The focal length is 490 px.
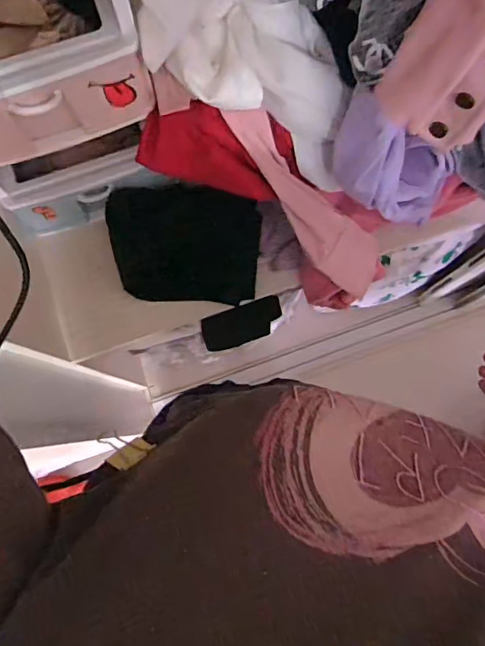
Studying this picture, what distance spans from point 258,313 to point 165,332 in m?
0.19

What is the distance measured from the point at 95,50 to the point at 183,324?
477 millimetres

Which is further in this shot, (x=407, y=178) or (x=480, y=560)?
(x=407, y=178)

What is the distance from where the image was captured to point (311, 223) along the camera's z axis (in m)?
0.68

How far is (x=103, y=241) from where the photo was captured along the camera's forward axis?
31.54 inches

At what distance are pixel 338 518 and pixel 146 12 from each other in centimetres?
47.7

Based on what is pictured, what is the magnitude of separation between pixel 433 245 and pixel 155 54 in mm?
606

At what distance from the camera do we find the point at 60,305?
76.7 cm

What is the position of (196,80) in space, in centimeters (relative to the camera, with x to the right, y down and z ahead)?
(-5.1, -26.9, 54.6)

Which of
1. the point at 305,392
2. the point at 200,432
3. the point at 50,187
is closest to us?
the point at 305,392

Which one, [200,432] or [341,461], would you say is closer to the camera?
[341,461]

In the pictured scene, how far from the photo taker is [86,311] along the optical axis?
0.79 m

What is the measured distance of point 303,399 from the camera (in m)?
0.29

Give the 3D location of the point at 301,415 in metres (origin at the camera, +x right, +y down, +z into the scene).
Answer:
(0.033, 0.052, 0.277)

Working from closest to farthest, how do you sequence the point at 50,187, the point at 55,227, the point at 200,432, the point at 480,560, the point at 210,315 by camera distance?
the point at 480,560, the point at 200,432, the point at 50,187, the point at 55,227, the point at 210,315

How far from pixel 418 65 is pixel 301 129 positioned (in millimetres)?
226

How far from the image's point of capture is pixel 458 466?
0.28 m

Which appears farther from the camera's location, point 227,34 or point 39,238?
point 39,238

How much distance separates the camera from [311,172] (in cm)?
62.8

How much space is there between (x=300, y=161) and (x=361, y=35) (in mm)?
177

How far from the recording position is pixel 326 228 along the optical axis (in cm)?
68.3

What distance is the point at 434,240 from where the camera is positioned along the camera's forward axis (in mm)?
893

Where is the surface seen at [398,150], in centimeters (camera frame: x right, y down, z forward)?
(16.8, -18.6, 53.1)
